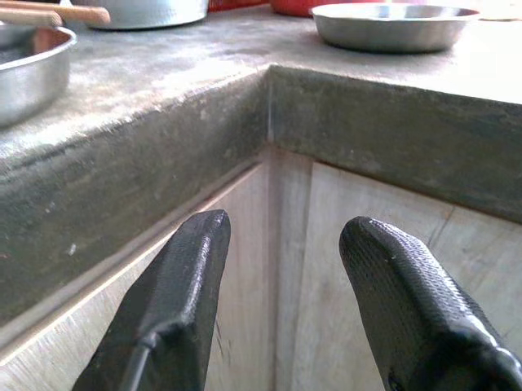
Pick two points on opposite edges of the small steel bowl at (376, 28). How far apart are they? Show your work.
Actual span ≈ 13.2 cm
Edges: (317, 28), (463, 28)
Span in the image = 463 - 317 = 146 px
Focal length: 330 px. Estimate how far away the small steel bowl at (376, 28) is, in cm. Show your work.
Depth = focal length × actual span / span in the image = 330 × 13.2 / 146 = 29.8 cm
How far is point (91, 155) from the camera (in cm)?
17.0
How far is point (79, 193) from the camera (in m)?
0.17
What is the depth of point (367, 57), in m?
0.30
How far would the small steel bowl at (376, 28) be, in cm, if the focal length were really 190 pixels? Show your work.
Depth = focal length × actual span / span in the image = 190 × 13.2 / 146 = 17.2 cm
